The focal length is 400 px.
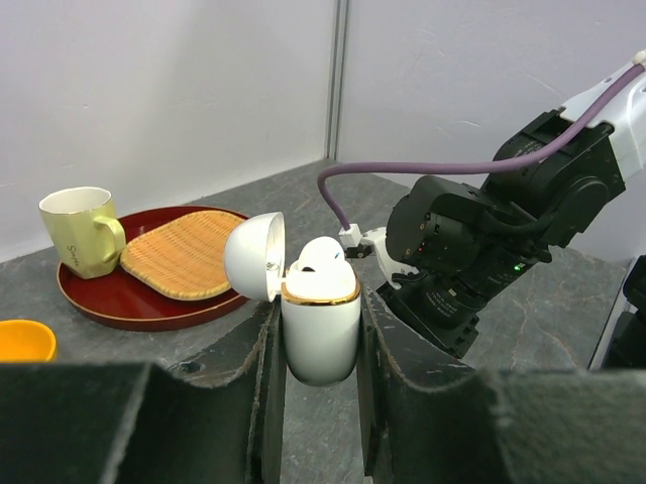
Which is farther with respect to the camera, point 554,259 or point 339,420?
point 554,259

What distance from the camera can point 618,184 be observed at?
0.282 meters

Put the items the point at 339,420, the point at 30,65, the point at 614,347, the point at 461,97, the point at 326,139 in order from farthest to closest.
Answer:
the point at 326,139, the point at 461,97, the point at 30,65, the point at 614,347, the point at 339,420

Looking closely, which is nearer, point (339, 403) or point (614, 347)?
point (339, 403)

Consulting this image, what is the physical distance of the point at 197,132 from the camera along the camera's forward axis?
2.559ft

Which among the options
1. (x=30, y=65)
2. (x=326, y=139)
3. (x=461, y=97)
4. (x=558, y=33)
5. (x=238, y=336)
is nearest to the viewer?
(x=238, y=336)

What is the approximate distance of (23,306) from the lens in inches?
19.92

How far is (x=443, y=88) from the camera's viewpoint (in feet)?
2.737

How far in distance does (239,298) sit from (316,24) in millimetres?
689

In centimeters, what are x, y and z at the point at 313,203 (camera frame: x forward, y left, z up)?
(82.2, 3.2, 8.4)

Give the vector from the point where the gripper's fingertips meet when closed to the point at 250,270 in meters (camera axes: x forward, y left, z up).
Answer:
(-0.044, 0.019, 0.011)

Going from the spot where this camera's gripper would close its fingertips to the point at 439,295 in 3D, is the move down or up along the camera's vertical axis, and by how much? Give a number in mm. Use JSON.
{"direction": "down", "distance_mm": 27}

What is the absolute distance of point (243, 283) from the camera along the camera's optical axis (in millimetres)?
107

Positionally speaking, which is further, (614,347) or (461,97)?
(461,97)

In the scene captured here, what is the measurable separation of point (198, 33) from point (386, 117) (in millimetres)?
453

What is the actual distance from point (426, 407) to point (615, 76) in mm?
353

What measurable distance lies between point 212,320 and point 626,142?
45.8 cm

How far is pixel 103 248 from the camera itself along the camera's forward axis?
1.739 feet

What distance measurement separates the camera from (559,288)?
620 millimetres

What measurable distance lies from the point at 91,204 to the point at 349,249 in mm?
382

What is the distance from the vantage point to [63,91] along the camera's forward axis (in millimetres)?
587

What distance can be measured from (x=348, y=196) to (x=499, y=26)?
42.8cm

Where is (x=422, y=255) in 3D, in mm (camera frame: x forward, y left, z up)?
(286, -68, -9)

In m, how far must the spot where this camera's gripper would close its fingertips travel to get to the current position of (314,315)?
0.047

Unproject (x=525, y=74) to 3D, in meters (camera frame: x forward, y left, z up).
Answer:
(0.725, -0.364, 0.314)

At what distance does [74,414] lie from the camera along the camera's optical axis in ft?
0.103

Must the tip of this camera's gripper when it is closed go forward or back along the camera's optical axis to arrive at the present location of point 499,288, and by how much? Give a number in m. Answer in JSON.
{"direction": "forward", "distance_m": 0.179}
